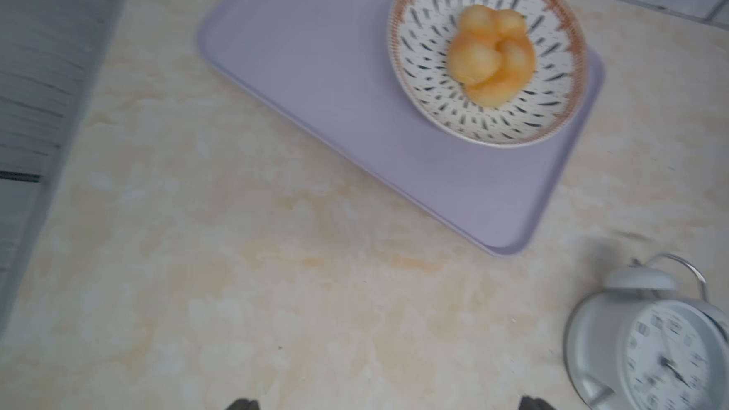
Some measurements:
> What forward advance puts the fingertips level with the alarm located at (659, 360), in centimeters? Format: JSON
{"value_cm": 10.4}
